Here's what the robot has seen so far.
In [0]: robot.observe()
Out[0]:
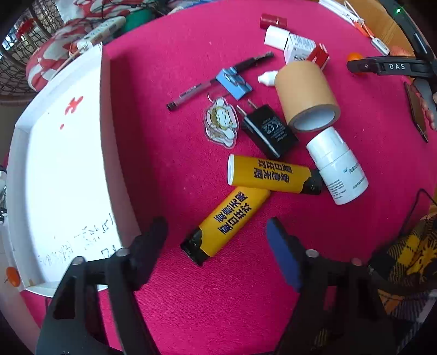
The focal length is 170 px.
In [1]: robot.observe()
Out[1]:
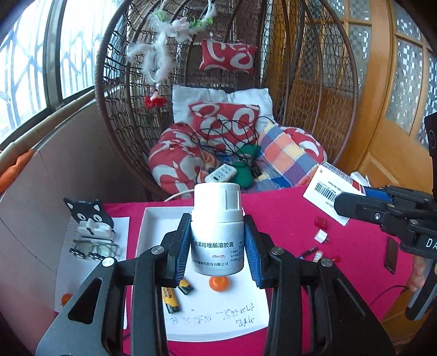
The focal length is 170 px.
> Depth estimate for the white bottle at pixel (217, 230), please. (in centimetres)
~9 cm
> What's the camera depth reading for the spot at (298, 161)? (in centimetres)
~61 cm
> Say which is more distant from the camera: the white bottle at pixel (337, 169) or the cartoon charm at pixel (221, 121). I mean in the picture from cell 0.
The cartoon charm
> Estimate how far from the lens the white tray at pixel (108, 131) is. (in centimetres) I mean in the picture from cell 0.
~13 cm
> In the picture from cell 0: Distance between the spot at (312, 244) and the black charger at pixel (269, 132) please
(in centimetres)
~10 cm
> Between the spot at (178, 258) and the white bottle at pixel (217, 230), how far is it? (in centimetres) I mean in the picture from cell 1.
~3 cm
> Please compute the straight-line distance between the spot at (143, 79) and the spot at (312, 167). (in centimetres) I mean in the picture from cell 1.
~73 cm
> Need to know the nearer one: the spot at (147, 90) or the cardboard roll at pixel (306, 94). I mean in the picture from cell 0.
The cardboard roll at pixel (306, 94)
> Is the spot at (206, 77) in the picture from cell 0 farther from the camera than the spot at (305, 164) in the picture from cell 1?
No
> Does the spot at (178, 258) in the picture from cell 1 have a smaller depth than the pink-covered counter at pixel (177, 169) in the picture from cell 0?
Yes
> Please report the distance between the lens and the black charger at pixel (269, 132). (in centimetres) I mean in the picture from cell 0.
~12 cm
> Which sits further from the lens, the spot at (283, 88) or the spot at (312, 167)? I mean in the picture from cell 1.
The spot at (283, 88)
